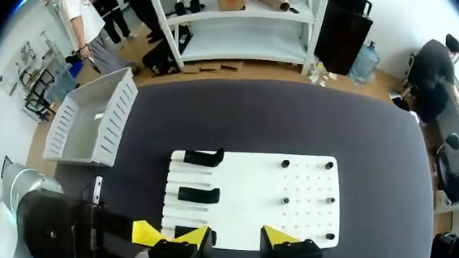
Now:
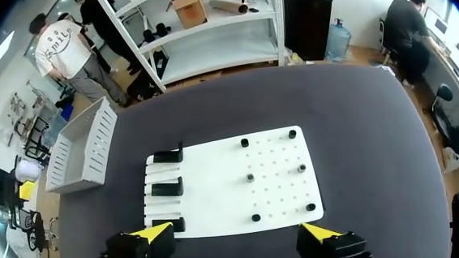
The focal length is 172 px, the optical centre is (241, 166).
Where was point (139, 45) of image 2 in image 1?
[166, 16]
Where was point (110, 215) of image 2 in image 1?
[118, 204]
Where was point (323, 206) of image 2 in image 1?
[339, 237]
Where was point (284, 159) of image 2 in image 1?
[317, 188]
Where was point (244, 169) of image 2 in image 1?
[280, 190]
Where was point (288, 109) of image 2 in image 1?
[328, 138]
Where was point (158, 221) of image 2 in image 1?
[183, 228]
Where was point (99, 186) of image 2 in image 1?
[107, 167]
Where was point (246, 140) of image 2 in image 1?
[287, 162]
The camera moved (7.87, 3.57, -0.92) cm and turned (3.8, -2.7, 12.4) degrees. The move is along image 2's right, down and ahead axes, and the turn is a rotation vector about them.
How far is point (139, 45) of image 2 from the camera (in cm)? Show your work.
Match in image 1: (166, 16)
Lens distortion: too large to triangulate
Depth ~ 97.9 cm
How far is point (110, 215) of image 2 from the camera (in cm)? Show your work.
Match in image 1: (118, 204)
Lens distortion: too large to triangulate
Depth ~ 28.7 cm
